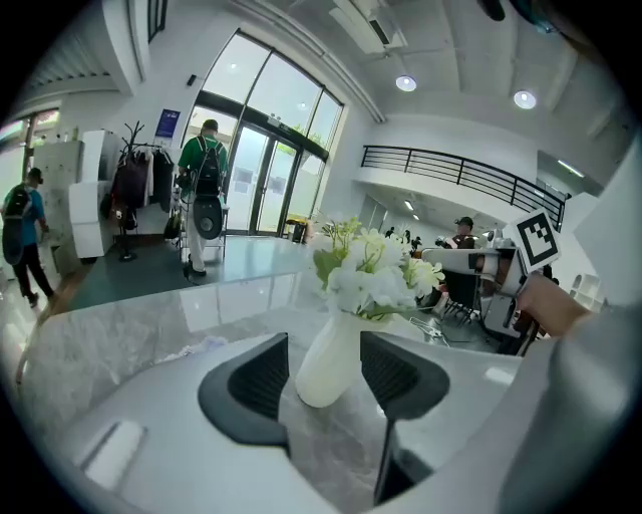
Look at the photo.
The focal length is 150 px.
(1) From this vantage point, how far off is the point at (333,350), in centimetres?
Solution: Close to 18.3 centimetres.
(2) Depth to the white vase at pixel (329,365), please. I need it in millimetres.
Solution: That's 188 millimetres.
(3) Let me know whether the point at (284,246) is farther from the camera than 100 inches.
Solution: Yes.
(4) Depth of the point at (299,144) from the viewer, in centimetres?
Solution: 311.4 centimetres from the camera.
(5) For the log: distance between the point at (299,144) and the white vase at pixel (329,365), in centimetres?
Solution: My estimate is 418.4 centimetres.
